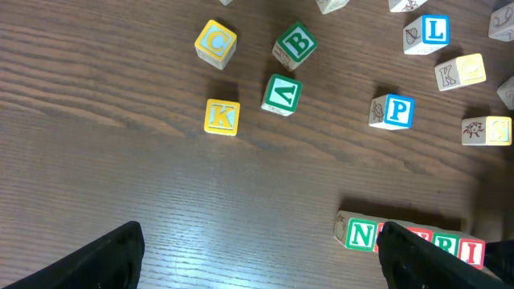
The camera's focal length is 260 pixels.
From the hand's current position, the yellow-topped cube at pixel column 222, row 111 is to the left.
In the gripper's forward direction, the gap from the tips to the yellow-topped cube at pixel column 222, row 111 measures 15.8 cm.
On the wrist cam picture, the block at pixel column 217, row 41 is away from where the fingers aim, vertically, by 5.2 cm up.
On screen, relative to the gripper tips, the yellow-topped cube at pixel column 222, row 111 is higher.
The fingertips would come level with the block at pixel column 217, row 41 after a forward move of 18.7 cm.
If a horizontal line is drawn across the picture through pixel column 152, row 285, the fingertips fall above it.
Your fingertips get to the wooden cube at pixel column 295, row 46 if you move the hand 3.5 cm to the right, 4.6 cm up and 19.3 cm forward.
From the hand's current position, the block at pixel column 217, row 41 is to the left.
